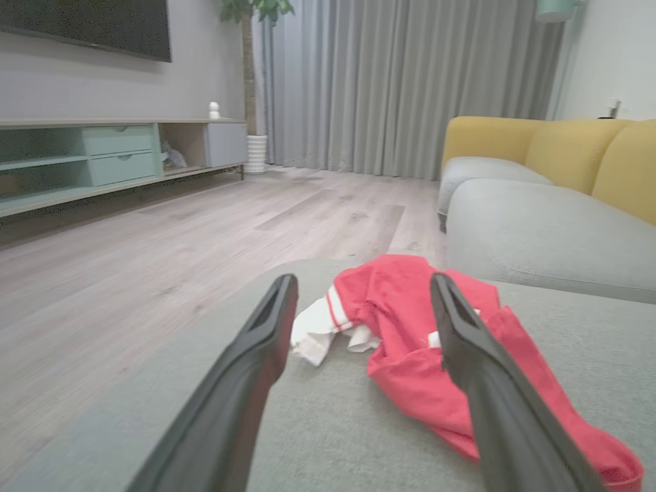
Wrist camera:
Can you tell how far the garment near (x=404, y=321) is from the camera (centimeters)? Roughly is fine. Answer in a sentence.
In camera coordinates, the garment near (x=404, y=321) has a depth of 27cm.
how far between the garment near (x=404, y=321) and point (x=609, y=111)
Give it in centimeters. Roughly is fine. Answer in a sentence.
The distance separating the garment near (x=404, y=321) and point (x=609, y=111) is roughly 249cm.
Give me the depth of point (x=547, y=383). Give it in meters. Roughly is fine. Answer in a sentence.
The z-distance from the camera to point (x=547, y=383) is 0.22m.
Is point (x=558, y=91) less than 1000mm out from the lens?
No
